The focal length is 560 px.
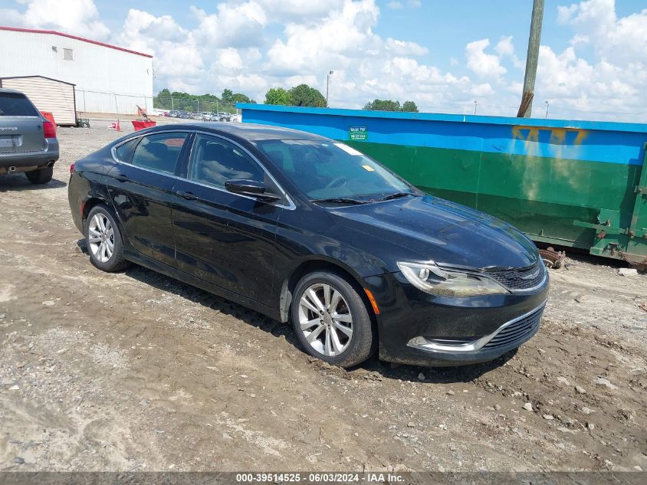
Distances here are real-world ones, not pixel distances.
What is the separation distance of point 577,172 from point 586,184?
20cm

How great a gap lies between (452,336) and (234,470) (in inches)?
63.4

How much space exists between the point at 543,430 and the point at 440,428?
2.13 ft

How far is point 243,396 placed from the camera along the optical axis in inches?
143

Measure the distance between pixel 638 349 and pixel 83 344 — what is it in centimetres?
452

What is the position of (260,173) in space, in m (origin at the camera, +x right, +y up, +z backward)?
(-0.50, 0.55, -4.44)

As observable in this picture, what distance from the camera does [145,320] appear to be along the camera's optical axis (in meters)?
4.74

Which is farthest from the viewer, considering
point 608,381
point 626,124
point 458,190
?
point 458,190

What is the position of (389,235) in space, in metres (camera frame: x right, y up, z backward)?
(0.45, 0.05, -3.78)

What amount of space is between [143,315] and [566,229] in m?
5.76

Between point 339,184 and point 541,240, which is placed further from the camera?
point 541,240

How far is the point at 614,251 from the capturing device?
24.1 ft

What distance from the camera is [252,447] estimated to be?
3.07 m

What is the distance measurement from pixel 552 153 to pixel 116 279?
5.90 meters

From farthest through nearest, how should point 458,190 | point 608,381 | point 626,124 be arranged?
point 458,190, point 626,124, point 608,381

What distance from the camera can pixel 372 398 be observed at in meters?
3.69

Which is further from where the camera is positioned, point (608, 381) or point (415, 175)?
point (415, 175)

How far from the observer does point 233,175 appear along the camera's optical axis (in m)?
4.61

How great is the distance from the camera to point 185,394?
141 inches

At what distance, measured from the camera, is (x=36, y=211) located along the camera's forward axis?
28.7 feet

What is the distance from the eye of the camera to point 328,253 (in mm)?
3846

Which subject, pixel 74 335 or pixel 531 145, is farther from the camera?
pixel 531 145

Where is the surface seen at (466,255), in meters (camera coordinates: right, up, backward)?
(0.95, -0.09, -3.69)
